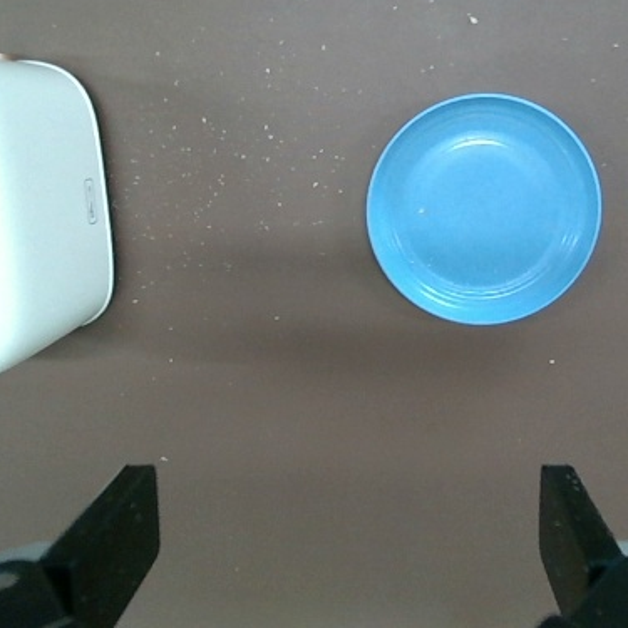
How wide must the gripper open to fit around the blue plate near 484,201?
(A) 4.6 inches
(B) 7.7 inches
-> (B) 7.7 inches
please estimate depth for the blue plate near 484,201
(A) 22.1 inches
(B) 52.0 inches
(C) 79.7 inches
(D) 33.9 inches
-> (A) 22.1 inches
